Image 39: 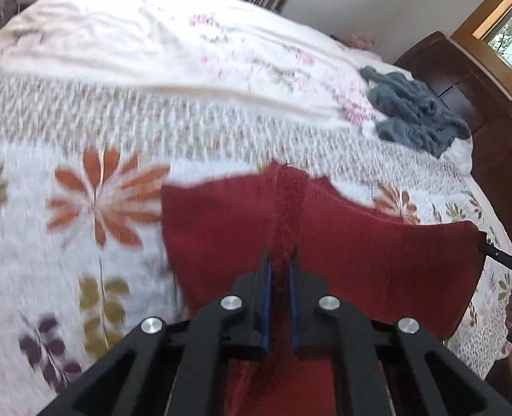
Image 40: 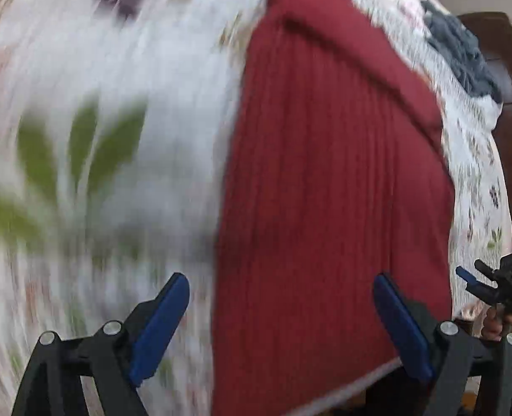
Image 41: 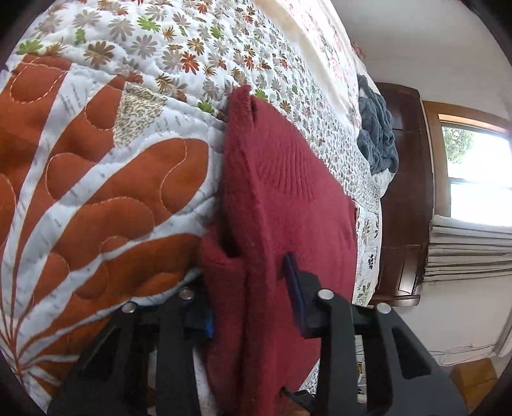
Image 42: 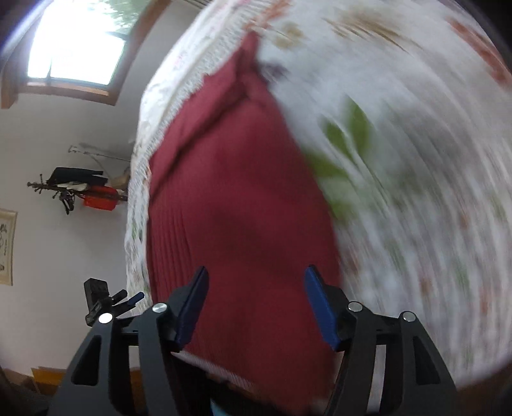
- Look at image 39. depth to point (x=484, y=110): 0.923 meters
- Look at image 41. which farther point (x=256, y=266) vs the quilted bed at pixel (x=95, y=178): point (x=256, y=266)
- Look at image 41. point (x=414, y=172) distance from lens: 1.084 meters
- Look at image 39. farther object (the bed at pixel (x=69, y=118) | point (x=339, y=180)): point (x=339, y=180)
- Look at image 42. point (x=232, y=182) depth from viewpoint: 0.235 meters
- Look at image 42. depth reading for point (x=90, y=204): 1.667 meters
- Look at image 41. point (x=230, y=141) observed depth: 0.094 meters
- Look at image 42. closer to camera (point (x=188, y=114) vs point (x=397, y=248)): point (x=397, y=248)
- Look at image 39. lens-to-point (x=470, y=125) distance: 0.992 meters
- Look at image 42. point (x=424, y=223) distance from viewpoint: 0.100 meters
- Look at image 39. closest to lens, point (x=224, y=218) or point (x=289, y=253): point (x=289, y=253)
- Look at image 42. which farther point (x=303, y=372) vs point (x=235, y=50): point (x=235, y=50)
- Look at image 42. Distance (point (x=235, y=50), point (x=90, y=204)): 2.330 meters
